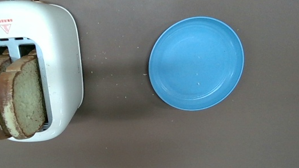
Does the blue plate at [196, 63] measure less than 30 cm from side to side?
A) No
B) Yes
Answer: B) Yes
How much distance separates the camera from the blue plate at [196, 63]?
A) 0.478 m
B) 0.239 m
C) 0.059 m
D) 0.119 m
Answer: A) 0.478 m
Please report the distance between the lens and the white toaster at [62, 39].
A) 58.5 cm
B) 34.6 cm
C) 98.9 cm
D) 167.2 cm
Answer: B) 34.6 cm
